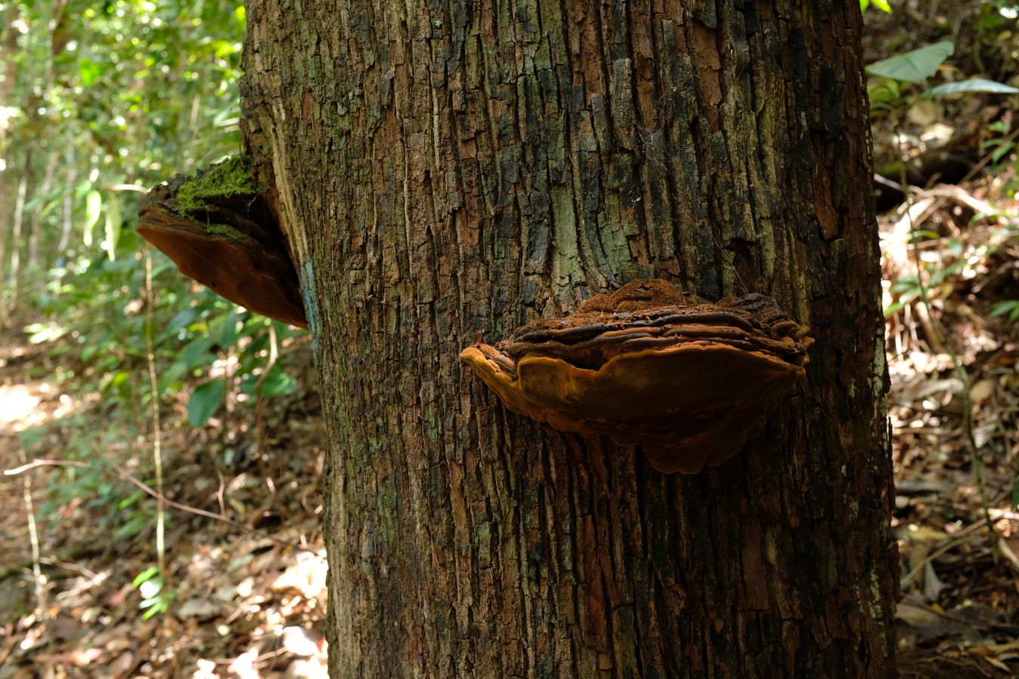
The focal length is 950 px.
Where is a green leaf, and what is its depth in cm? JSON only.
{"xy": [913, 63], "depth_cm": 138.6}
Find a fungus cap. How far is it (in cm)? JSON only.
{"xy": [652, 372], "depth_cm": 73.3}
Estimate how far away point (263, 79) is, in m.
1.021
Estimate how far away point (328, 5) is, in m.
0.954
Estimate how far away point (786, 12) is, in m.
0.890
